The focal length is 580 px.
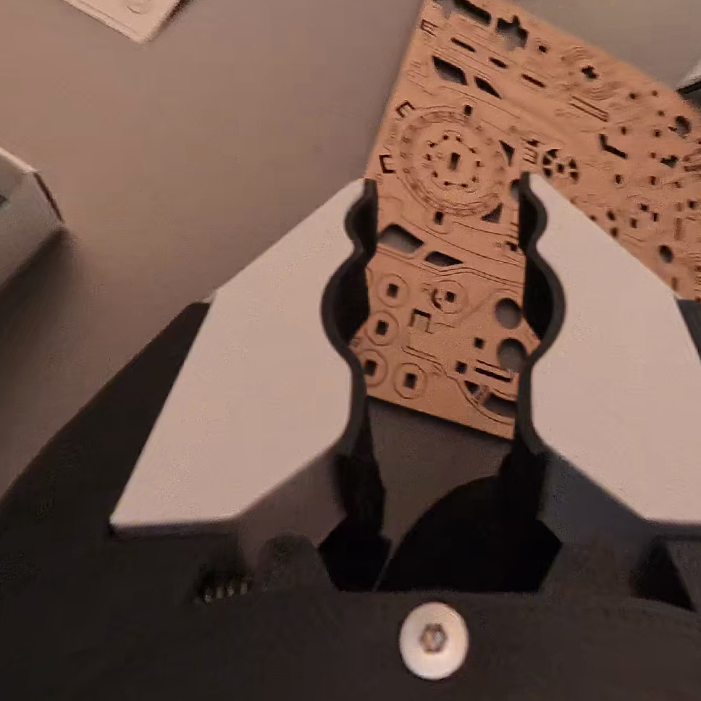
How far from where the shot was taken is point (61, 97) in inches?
6.59

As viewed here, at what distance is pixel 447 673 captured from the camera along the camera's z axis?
0.185 ft

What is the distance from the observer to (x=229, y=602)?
0.201ft

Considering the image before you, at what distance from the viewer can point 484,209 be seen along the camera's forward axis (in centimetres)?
19.0

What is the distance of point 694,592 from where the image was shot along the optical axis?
0.057 meters

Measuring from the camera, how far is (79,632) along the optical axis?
6.6cm

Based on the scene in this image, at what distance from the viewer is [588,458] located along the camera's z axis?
0.227ft

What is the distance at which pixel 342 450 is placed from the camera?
76 mm

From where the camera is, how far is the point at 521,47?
0.206m
